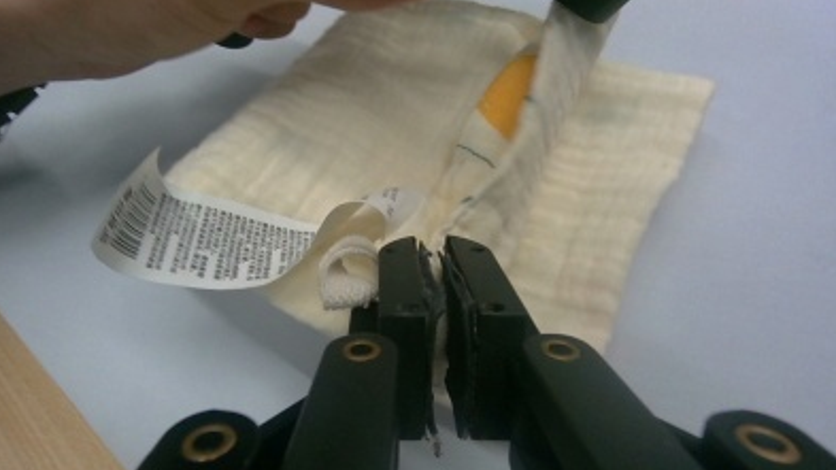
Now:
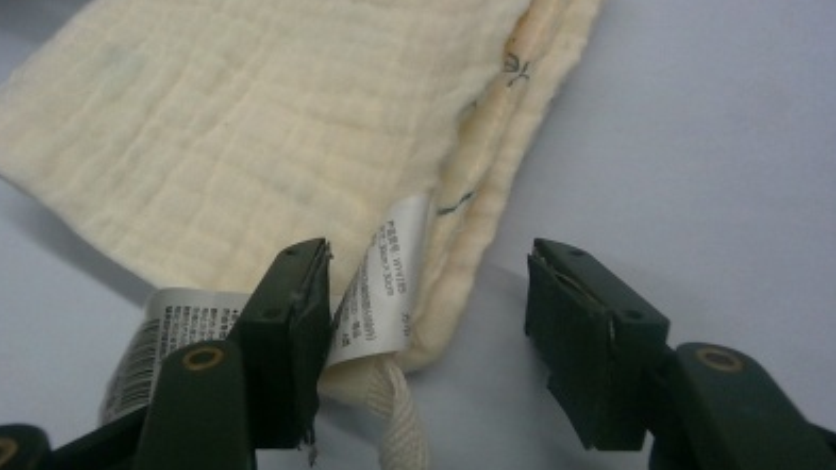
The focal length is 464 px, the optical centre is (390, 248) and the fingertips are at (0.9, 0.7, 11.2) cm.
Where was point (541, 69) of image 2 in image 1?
[642, 181]
